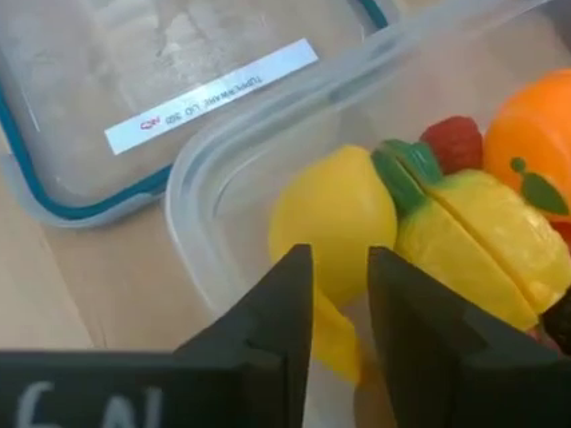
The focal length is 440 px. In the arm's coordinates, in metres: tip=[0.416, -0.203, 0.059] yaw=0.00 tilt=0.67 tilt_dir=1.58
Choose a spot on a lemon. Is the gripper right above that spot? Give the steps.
Lemon: pixel (334, 218)
Spot straight below the gripper: (335, 291)
Offset right in the picture ≈ 0.000 m
Offset up in the picture ≈ 0.021 m
Picture right, in the arm's axes = (cos(yaw), sin(yaw)) = (cos(0.00), sin(0.00)) = (1.000, 0.000)
Picture up, in the arm's axes = (-sin(yaw), cos(yaw)) = (0.000, 1.000)
Move = offset right × picture right + offset up × picture up = 0.000 × (1.000, 0.000) + 0.021 × (0.000, 1.000) = (0.000, 0.021) m
Target = tip + move = (0.416, -0.203) + (0.000, 0.021) = (0.416, -0.182) m
Distance to move = √(0.000² + 0.021²) = 0.021 m
Lined up (within 0.02 m)? 0.021 ≥ 0.02, so no
